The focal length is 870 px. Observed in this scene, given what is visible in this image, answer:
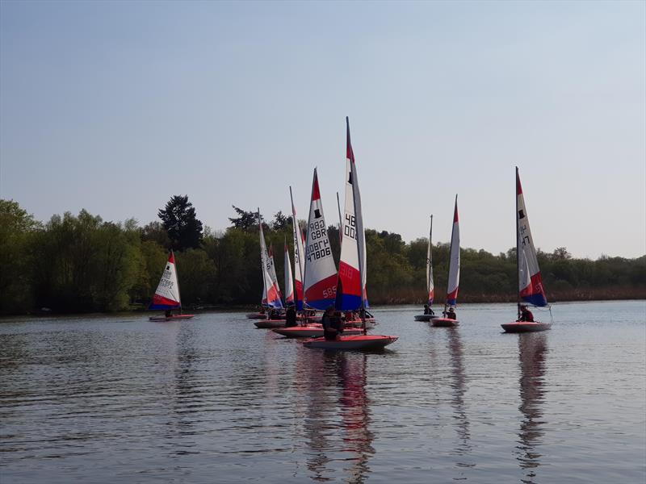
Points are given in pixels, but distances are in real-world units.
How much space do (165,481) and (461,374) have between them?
17.5 meters

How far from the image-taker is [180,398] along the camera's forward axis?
83.3 ft

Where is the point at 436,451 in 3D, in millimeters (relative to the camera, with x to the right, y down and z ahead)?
(2217, 4095, 16969)

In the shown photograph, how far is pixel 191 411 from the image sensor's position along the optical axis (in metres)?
22.5

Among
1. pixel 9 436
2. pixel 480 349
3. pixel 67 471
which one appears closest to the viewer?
pixel 67 471

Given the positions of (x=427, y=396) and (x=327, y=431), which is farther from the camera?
(x=427, y=396)

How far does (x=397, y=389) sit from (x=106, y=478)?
12.9 m

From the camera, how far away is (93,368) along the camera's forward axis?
118 ft

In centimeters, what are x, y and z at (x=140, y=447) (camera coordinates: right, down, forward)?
(-372, 419, 1772)

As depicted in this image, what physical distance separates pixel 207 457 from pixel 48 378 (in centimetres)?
1732

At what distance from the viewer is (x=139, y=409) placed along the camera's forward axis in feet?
75.9

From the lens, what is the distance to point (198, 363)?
3762 centimetres

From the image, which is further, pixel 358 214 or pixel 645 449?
pixel 358 214

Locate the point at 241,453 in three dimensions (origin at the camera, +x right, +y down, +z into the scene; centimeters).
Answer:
(-160, 414, 1695)

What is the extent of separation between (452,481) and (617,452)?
4.20m

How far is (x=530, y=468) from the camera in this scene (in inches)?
609

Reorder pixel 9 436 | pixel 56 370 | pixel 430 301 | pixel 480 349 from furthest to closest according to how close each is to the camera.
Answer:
pixel 430 301
pixel 480 349
pixel 56 370
pixel 9 436

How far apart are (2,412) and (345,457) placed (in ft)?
36.2

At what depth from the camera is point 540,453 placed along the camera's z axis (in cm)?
1666

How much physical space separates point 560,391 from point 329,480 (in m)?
12.9

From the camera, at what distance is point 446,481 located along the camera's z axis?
48.1 feet

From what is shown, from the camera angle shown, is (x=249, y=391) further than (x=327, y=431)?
Yes

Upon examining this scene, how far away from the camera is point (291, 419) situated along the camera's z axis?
2091cm
